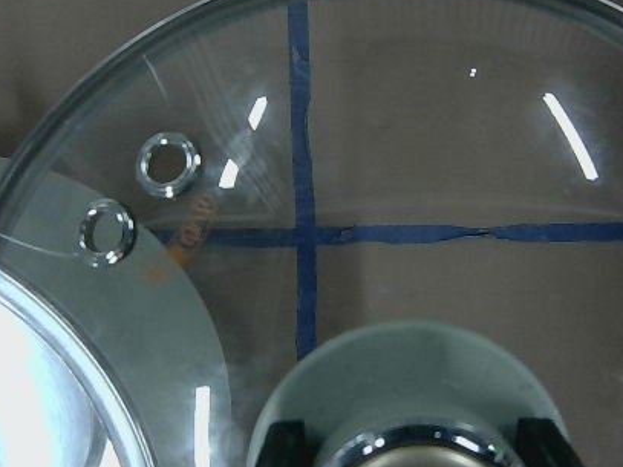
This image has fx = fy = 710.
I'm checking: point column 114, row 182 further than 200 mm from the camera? Yes.
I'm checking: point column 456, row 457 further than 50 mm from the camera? Yes.
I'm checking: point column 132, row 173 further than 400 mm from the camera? No.
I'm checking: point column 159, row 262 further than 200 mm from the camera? Yes.
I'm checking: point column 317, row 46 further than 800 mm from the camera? No.
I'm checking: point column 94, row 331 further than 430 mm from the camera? No.
